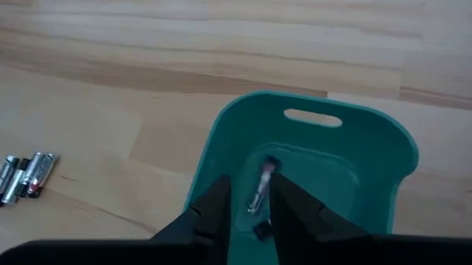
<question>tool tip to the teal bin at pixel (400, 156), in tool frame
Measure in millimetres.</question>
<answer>79 mm right; 3 mm up; 20 mm forward.</answer>
